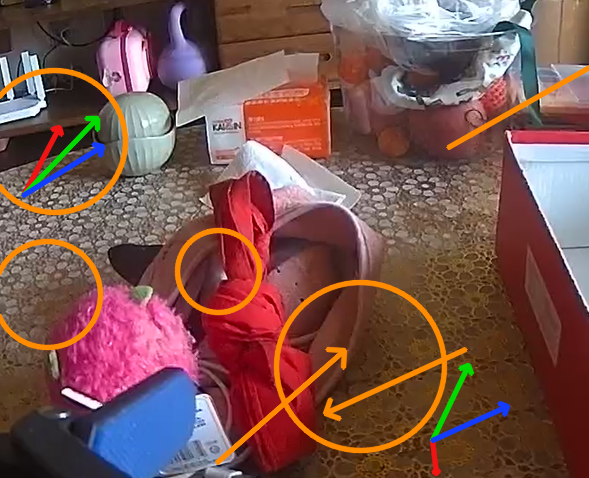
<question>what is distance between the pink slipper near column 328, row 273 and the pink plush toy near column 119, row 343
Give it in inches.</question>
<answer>6</answer>
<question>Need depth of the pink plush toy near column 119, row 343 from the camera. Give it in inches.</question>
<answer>12</answer>
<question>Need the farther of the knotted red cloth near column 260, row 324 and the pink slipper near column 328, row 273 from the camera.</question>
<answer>pink slipper</answer>
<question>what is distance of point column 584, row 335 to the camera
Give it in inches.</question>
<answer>11</answer>
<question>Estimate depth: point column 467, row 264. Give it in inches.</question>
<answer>19</answer>
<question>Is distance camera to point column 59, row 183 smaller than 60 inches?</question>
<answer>yep</answer>
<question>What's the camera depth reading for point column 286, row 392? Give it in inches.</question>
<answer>13</answer>
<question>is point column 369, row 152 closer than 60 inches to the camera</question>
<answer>yep</answer>
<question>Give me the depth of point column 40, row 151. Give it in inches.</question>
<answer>73</answer>
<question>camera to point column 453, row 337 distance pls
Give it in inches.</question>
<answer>17</answer>
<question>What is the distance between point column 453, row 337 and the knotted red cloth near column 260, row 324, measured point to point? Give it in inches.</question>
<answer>6</answer>
